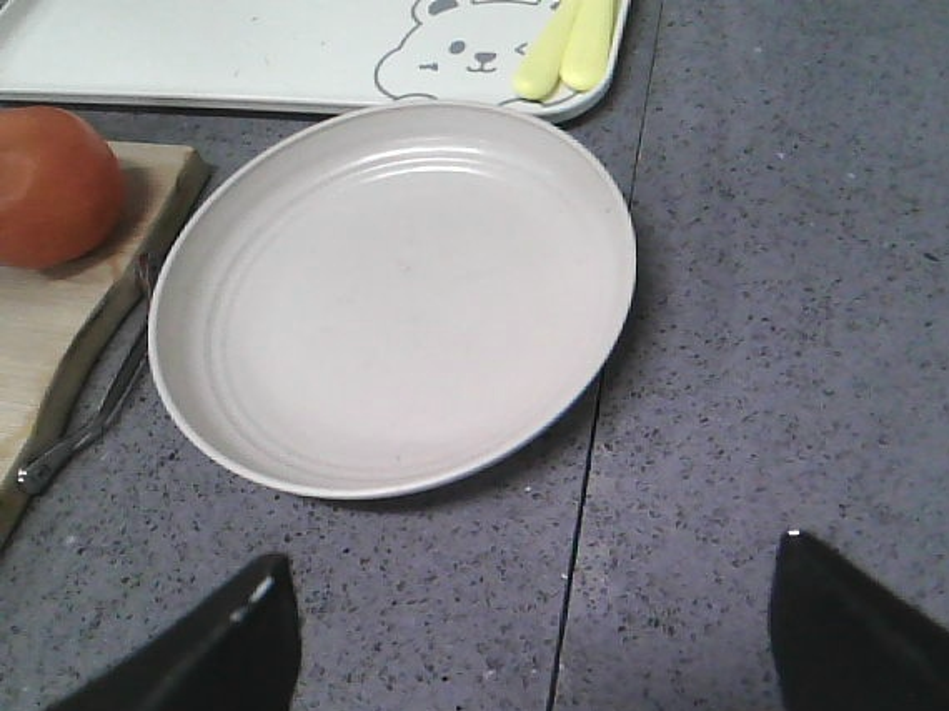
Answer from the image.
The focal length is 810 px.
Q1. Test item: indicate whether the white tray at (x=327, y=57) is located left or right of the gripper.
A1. left

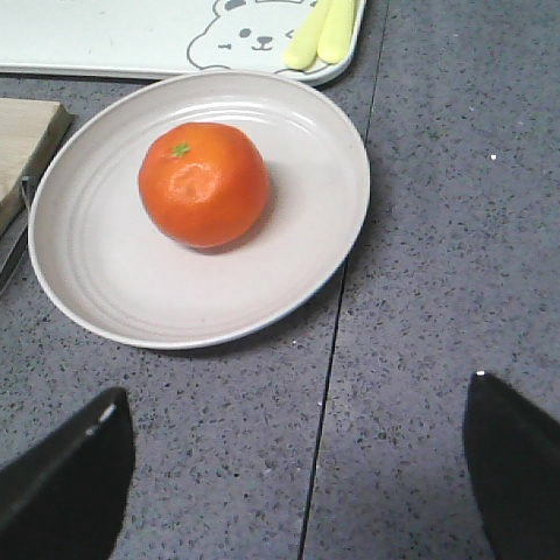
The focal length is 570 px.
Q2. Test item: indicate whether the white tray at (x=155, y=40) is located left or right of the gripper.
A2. left

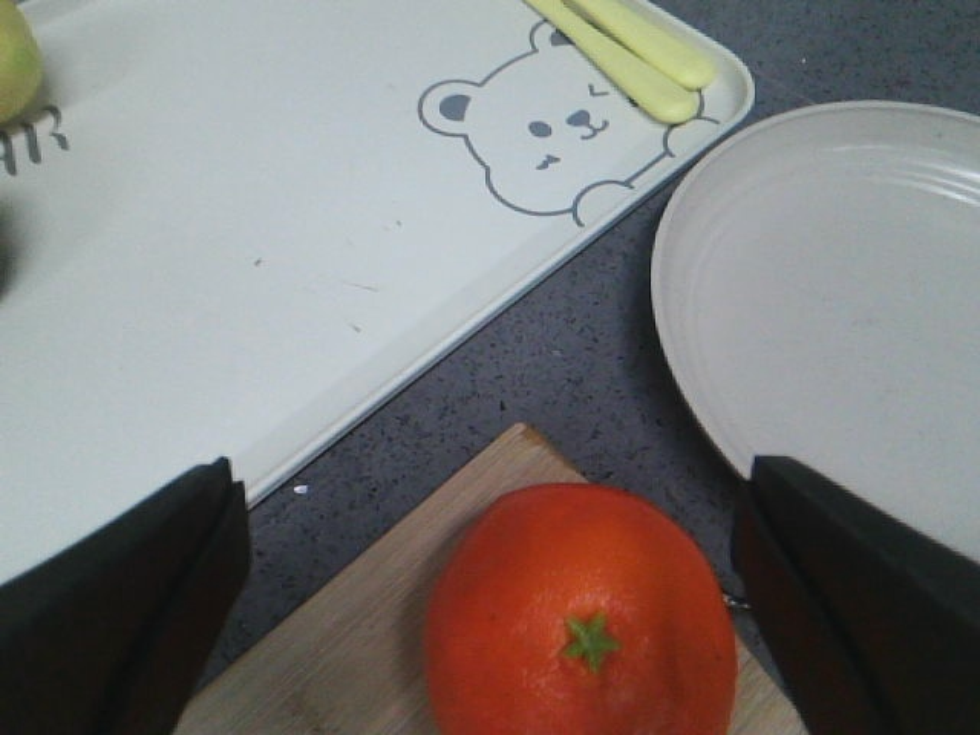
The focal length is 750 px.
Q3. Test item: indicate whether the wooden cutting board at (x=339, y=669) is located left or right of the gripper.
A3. left

